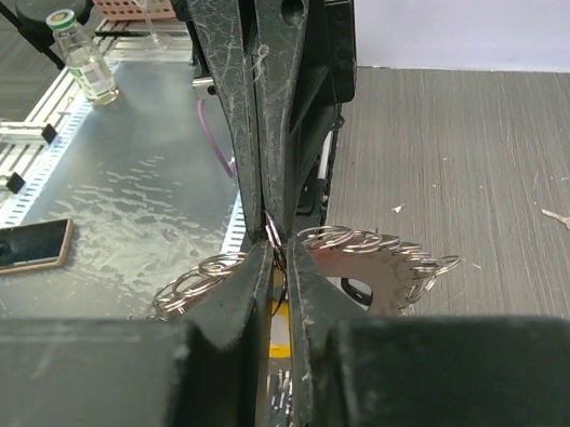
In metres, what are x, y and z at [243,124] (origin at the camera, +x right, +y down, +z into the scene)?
(-0.014, -0.031, 0.148)

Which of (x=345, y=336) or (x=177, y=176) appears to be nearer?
(x=345, y=336)

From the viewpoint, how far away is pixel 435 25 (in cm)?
76.0

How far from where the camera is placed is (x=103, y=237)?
63.0 cm

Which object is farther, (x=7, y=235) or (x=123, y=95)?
(x=123, y=95)

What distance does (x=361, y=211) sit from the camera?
61.0 cm

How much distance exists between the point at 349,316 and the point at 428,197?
22.28 inches

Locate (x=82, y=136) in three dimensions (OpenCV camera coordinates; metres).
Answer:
(-0.368, -0.140, 0.765)

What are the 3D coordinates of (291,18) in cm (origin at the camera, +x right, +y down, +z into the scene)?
(0.2, -6.5, 14.0)

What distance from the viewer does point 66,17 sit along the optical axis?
68.6 centimetres

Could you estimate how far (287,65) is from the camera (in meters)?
0.142

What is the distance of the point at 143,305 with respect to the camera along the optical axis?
0.560m

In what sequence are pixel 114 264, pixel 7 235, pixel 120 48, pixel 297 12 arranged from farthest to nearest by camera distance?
pixel 120 48 → pixel 7 235 → pixel 114 264 → pixel 297 12

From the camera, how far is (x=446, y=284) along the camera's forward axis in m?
0.534

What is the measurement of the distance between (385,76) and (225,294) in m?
0.759

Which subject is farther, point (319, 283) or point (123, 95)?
point (123, 95)

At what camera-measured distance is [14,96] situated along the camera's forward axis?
7.526 feet

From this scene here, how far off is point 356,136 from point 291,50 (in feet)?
1.874

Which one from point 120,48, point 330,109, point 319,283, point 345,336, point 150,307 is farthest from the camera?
point 120,48

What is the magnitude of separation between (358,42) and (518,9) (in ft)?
0.912

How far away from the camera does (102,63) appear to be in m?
0.765

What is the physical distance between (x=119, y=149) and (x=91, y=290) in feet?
0.873

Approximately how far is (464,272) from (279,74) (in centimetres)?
47.4
